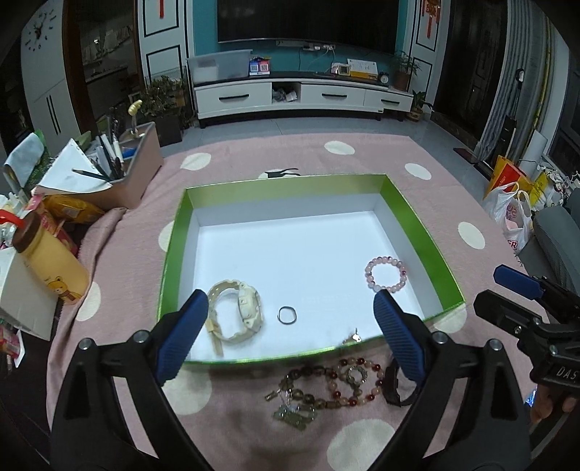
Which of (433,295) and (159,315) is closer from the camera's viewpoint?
(159,315)

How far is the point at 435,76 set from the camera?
69.05 inches

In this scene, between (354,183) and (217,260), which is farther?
(354,183)

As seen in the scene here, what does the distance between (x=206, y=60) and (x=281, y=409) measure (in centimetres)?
185.4

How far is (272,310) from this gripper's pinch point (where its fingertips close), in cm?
11.4

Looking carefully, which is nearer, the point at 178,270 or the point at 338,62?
the point at 178,270

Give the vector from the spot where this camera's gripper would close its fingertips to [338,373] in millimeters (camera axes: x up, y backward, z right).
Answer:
(-106, -50, 48)

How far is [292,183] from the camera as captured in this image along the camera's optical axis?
0.908 feet

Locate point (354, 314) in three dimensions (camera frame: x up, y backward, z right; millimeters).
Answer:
(-94, -227, 71)

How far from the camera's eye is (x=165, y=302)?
164 mm

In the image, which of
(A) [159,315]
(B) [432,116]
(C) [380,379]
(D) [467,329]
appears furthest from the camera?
(B) [432,116]

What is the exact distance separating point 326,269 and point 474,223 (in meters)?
0.345

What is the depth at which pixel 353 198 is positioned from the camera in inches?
12.35

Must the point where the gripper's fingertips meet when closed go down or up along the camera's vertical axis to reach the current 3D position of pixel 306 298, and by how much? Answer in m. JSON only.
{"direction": "down", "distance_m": 0.042}

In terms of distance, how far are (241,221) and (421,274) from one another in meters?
0.248

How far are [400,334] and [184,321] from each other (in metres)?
0.093

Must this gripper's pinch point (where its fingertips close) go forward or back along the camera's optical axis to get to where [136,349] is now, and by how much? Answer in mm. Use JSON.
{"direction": "back", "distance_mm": 72}

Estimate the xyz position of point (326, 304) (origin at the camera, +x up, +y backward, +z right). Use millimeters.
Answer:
(-83, -236, 40)

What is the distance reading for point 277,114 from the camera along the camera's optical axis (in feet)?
5.580

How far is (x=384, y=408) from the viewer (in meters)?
0.154

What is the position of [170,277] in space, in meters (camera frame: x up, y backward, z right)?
(-0.045, -0.184, -0.112)

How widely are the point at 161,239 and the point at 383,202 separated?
13.08 inches

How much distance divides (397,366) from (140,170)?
48.6 centimetres

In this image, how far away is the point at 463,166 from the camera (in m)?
1.451

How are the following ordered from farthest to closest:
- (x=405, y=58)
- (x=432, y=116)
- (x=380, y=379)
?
(x=432, y=116) > (x=405, y=58) > (x=380, y=379)

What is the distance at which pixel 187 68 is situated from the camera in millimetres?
1361

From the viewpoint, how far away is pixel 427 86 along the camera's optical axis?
185.7 cm
